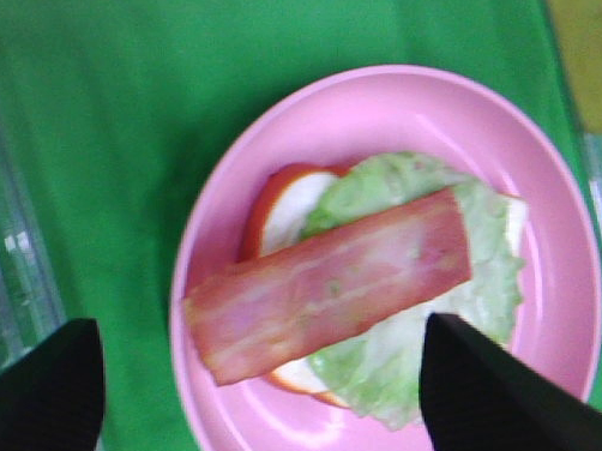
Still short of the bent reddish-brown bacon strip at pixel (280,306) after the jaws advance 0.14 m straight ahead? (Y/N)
N

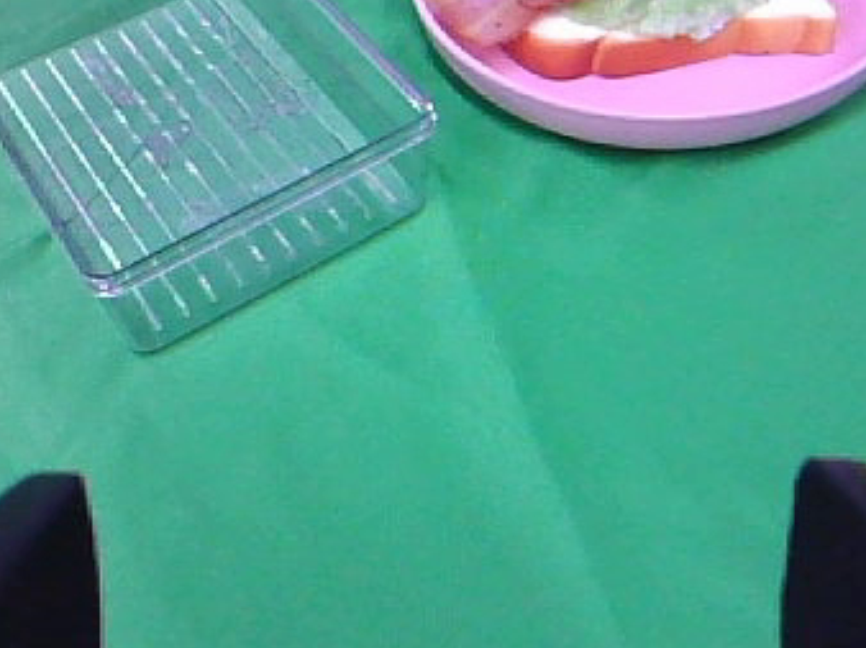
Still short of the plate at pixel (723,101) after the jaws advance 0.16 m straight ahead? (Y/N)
Y

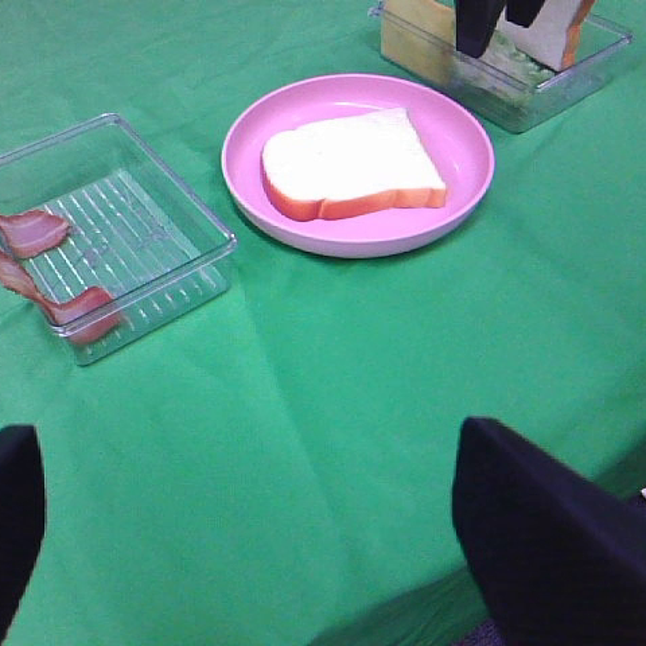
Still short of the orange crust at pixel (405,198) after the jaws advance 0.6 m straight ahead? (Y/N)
N

